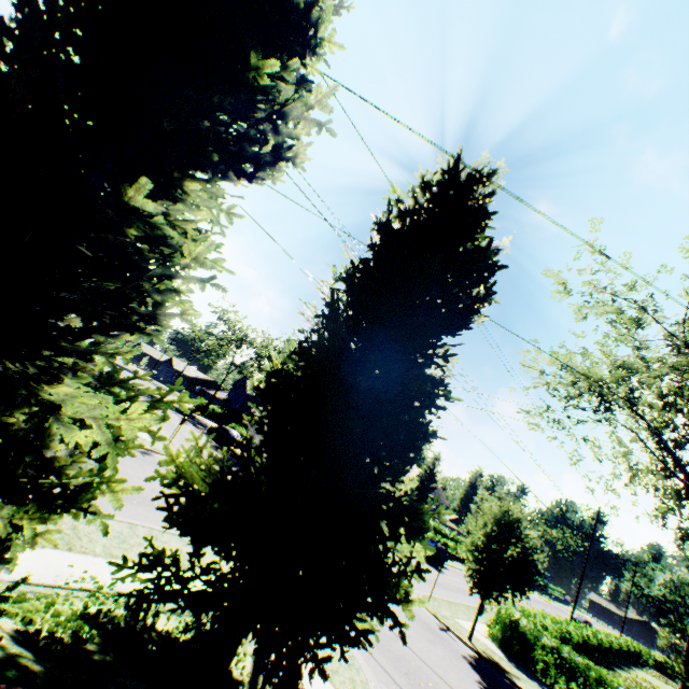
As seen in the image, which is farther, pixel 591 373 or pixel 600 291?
pixel 591 373

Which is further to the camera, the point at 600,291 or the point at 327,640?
the point at 600,291

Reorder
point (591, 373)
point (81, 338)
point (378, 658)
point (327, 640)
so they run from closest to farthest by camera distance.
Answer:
1. point (81, 338)
2. point (327, 640)
3. point (378, 658)
4. point (591, 373)

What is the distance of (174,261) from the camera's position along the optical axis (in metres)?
3.73

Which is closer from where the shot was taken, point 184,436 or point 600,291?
point 600,291

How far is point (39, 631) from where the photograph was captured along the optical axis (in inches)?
175

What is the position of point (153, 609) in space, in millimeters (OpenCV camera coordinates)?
(-3623, 5031, 6531)

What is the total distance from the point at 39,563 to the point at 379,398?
6.69m

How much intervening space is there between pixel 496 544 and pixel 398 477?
530 inches

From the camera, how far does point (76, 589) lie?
5977 millimetres

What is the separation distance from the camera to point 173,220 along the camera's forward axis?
420 cm

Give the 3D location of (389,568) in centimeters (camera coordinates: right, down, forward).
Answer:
(83, 416, 639)

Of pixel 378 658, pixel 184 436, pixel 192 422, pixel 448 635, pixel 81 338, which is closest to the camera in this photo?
pixel 81 338

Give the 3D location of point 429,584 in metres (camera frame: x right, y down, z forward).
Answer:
(5.57, 15.80, 22.72)

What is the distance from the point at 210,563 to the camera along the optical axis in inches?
245

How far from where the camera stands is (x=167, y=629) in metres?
6.09

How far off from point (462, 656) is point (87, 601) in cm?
1380

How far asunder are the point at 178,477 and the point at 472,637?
17.2 m

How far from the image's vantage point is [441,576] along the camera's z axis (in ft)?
92.8

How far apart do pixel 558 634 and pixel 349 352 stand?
85.8 ft

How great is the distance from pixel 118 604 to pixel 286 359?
5324 millimetres

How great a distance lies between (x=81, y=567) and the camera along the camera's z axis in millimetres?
6551

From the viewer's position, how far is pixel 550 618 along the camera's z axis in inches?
848
